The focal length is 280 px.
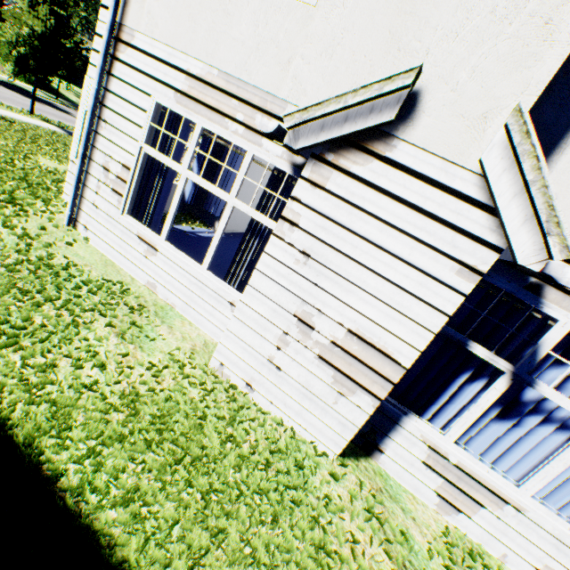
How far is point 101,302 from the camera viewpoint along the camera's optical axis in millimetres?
4062

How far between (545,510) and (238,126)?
19.5 ft

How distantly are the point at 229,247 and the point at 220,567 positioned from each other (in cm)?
768

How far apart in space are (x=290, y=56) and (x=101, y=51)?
10.2 ft

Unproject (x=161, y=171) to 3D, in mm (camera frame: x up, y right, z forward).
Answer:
(1894, -2058, 4754)

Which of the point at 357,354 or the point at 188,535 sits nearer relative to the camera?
the point at 188,535

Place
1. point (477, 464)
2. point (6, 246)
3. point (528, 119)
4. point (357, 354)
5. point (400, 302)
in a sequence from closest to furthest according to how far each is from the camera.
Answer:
point (528, 119) → point (400, 302) → point (357, 354) → point (477, 464) → point (6, 246)

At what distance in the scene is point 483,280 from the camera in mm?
3404

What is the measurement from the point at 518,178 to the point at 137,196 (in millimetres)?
5287

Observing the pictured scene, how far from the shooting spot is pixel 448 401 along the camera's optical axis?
12.4 ft

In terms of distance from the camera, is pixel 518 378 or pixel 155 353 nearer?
pixel 518 378

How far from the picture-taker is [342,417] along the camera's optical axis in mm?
3312

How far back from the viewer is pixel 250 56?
143 inches

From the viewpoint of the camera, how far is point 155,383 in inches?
130

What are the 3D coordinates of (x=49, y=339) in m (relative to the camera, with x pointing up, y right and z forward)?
(-0.61, -2.61, 3.16)

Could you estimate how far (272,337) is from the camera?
11.5 ft

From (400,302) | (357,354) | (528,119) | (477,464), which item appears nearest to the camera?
(528,119)

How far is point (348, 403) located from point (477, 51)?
349 centimetres

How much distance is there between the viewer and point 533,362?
3020 mm

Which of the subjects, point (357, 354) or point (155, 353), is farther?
point (155, 353)

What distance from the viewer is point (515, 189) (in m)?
2.30

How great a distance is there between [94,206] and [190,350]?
332 cm

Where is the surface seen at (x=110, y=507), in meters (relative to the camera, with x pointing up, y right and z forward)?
(-1.64, -1.29, 2.11)
